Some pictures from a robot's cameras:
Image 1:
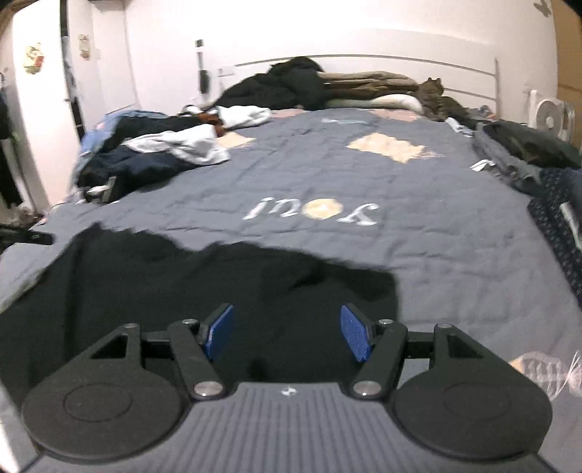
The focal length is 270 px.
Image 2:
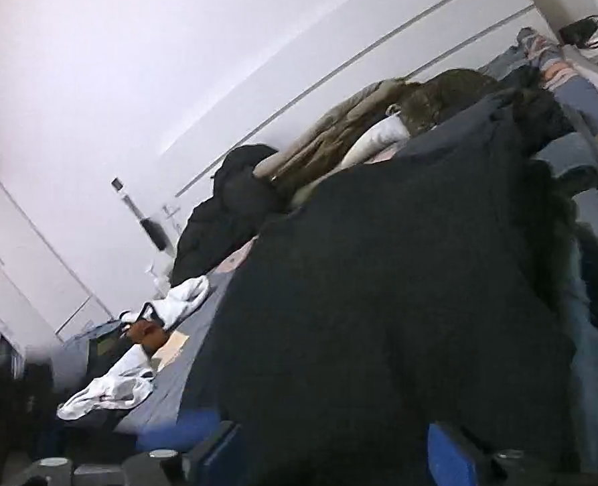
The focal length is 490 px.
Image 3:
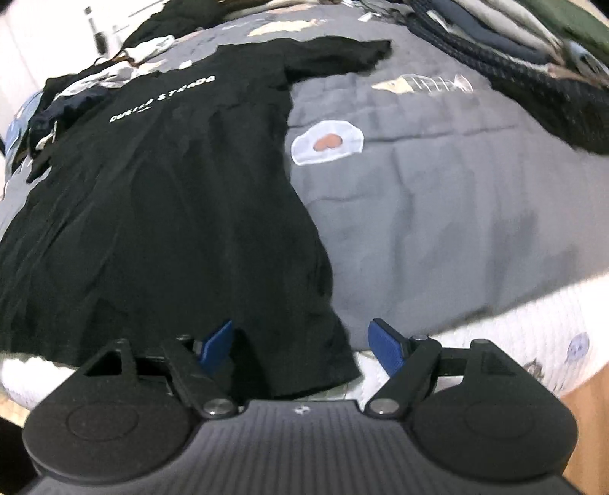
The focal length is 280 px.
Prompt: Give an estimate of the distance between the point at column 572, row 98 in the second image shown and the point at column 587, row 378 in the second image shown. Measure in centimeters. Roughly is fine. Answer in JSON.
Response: {"answer_cm": 79}

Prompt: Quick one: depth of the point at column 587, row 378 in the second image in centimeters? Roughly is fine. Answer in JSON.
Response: {"answer_cm": 21}

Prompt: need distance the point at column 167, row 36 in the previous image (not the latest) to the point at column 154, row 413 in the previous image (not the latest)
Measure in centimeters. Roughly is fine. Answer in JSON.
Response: {"answer_cm": 158}

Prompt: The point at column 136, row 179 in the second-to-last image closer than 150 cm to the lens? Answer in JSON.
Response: {"answer": false}

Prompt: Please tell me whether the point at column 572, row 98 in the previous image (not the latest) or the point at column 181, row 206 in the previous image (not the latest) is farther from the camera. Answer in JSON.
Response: {"answer": "point at column 181, row 206 in the previous image (not the latest)"}

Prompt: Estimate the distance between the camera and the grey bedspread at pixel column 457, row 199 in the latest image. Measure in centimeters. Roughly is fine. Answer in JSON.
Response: {"answer_cm": 17}

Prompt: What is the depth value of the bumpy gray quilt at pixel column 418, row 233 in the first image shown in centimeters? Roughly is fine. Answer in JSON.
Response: {"answer_cm": 34}

